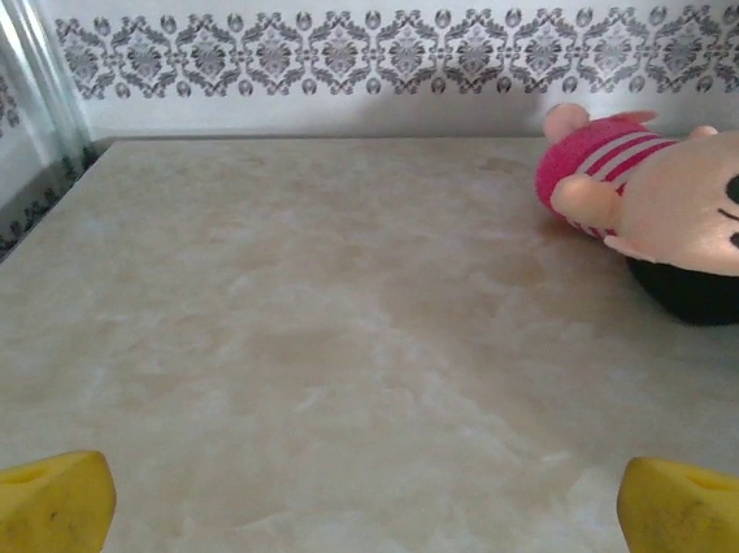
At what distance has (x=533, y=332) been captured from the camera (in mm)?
286

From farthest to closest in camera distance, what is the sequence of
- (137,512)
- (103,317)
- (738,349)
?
(103,317) → (738,349) → (137,512)

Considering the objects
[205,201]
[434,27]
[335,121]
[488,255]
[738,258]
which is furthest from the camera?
[335,121]

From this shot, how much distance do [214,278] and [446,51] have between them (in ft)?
0.956

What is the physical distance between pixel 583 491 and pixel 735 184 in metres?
0.160

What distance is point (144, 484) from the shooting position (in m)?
0.218

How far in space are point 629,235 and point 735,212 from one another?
0.173ft

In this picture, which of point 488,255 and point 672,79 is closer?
point 488,255

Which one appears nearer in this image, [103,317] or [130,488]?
[130,488]

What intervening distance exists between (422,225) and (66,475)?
31.3 centimetres

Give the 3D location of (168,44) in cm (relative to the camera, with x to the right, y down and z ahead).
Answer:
(-18.1, -20.9, 45.9)

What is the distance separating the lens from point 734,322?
268 mm

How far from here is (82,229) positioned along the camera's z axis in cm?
37.8

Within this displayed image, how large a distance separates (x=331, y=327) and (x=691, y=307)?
0.193 meters

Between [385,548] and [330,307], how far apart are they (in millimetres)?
144

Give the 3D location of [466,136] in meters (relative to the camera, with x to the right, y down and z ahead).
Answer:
(0.094, -0.135, 0.497)

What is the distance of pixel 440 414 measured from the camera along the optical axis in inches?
9.64

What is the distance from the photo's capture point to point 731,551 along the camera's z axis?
6.6 cm

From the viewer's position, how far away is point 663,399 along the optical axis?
0.249m

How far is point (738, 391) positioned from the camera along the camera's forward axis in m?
0.252

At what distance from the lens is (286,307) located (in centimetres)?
30.7

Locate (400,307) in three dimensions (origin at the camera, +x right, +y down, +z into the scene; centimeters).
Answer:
(1.9, 1.8, 30.5)

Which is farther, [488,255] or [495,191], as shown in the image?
[495,191]
